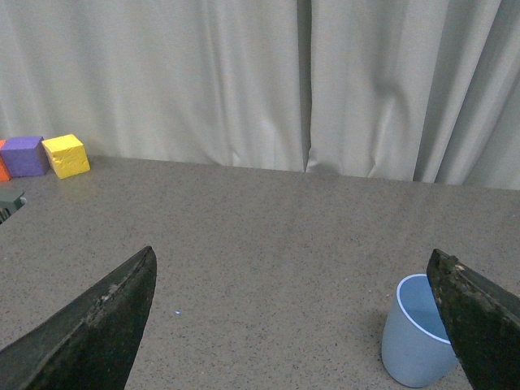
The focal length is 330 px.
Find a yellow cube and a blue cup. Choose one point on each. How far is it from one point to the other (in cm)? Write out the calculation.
Yellow cube: at (66, 155), depth: about 63.0 cm
Blue cup: at (414, 342), depth: about 28.8 cm
Gap in the image plane: about 55.9 cm
Depth gap = 63.0 - 28.8 = 34.2 cm
Total distance = sqrt(gap in the image plane^2 + depth gap^2) = sqrt(55.9^2 + 34.2^2) = 65.5 cm
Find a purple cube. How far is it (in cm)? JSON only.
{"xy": [24, 155], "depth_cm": 61.7}
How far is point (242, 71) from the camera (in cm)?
60.3
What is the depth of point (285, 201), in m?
0.619
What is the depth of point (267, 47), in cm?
58.0
